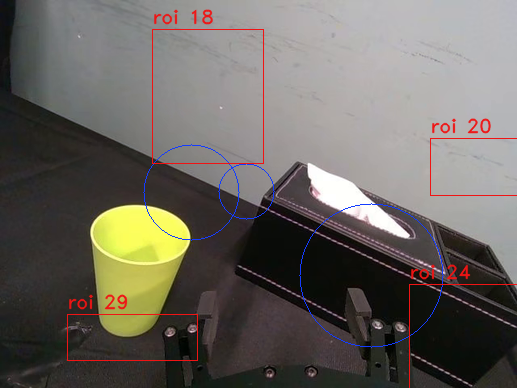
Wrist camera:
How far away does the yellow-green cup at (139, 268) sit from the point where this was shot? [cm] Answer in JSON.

{"result_cm": 18.9}

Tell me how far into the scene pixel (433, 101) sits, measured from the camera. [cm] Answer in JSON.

{"result_cm": 56.1}

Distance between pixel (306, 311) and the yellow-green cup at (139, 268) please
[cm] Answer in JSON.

{"result_cm": 18.3}

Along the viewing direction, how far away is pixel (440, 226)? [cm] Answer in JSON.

{"result_cm": 36.0}

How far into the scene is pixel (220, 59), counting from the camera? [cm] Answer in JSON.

{"result_cm": 65.8}

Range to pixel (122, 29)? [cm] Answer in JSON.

{"result_cm": 70.9}

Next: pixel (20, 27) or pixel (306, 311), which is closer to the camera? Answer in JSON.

{"result": "pixel (306, 311)"}

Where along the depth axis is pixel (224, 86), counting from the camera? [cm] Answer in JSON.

{"result_cm": 67.5}

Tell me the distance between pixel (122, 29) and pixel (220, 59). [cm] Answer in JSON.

{"result_cm": 25.0}

